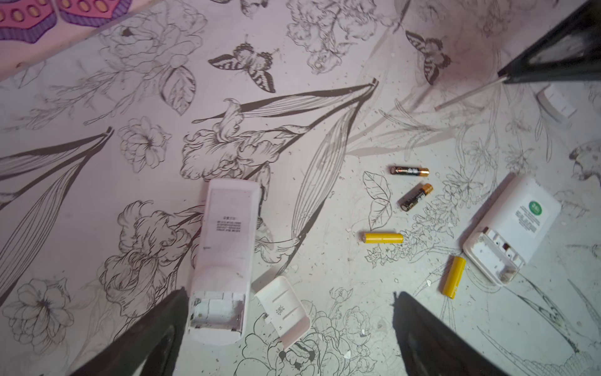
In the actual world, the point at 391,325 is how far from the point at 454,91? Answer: Around 30.1 cm
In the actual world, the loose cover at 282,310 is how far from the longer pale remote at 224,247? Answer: Around 8.4 cm
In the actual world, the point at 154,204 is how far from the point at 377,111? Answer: Around 29.3 cm
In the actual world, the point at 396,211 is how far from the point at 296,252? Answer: Around 12.7 cm
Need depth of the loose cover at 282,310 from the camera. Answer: Around 21.4 cm
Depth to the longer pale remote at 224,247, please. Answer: Around 21.2 cm
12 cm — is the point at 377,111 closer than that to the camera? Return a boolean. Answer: False
